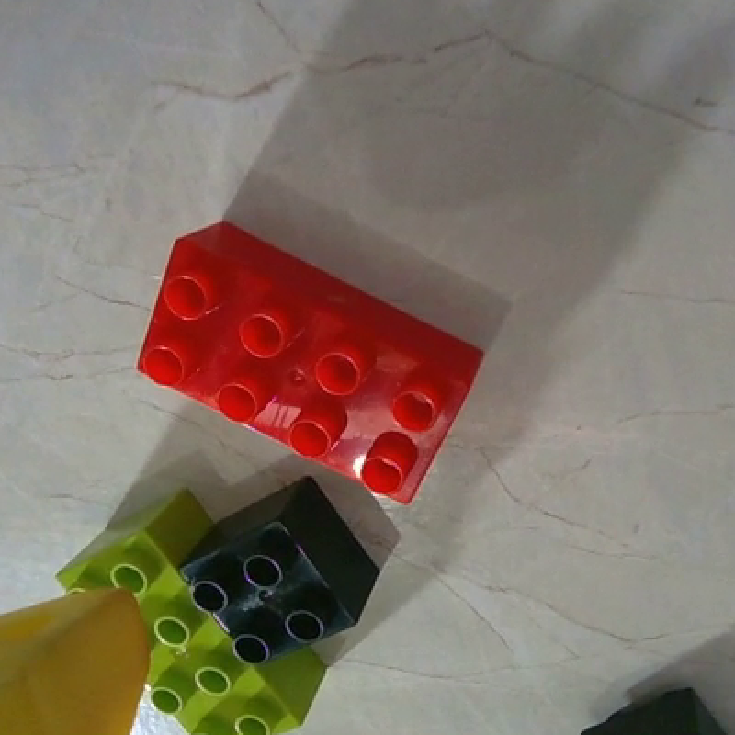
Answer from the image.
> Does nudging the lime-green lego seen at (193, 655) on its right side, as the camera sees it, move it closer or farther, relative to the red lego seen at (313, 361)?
farther
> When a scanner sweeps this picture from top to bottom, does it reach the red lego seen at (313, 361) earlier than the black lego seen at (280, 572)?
yes
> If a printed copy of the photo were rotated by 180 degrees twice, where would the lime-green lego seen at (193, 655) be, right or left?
left
